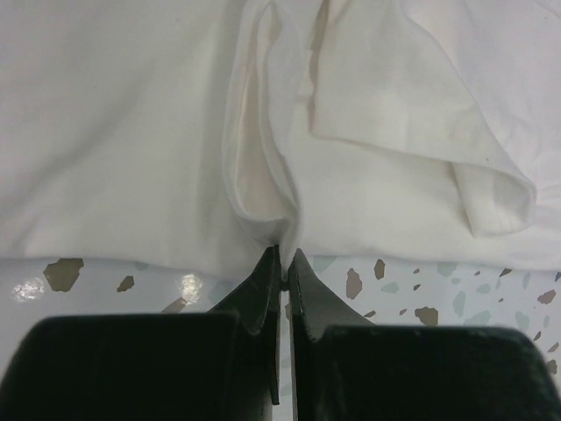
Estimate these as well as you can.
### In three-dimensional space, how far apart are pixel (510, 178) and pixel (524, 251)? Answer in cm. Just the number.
7.6

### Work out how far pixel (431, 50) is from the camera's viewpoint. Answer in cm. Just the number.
18.2

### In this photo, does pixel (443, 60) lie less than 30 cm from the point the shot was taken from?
Yes.

